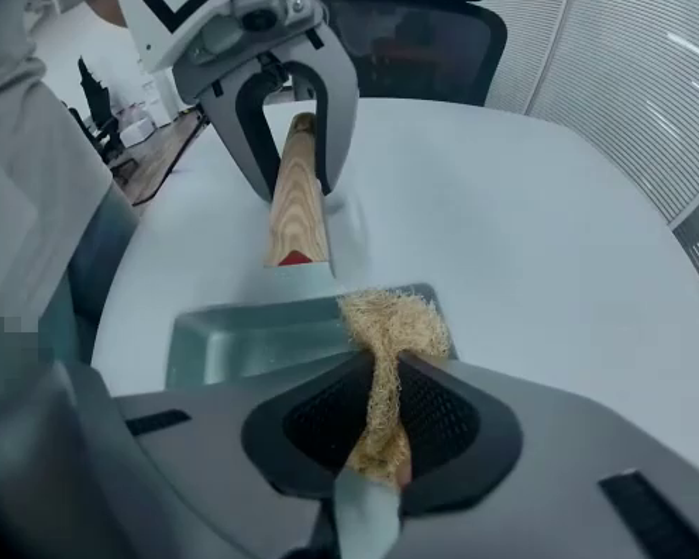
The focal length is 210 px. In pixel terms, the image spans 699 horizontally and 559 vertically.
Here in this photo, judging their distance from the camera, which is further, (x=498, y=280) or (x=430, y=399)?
(x=498, y=280)

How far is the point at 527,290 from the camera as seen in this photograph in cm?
14.2

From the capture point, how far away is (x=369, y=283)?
0.531 feet

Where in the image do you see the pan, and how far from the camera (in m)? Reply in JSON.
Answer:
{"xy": [241, 335], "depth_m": 0.147}

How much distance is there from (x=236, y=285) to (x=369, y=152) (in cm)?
21.6

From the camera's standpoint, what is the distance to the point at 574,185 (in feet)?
0.662

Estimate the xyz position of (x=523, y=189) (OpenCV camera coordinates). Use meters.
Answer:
(0.218, -0.112, 0.199)

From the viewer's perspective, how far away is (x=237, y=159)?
133 mm

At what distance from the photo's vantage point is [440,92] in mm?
381

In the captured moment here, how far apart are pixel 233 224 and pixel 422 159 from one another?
0.230 m

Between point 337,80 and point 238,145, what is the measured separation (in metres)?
0.079

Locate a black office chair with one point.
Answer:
[416,2]

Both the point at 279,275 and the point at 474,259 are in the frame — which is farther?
the point at 474,259

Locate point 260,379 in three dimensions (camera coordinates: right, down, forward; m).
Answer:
(-0.034, 0.037, 0.077)

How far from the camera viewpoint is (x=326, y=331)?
0.474ft

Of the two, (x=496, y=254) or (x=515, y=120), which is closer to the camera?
(x=496, y=254)

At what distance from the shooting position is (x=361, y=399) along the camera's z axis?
3.92 inches

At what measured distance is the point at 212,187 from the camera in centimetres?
23.2

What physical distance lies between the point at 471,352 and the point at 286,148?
0.208 m
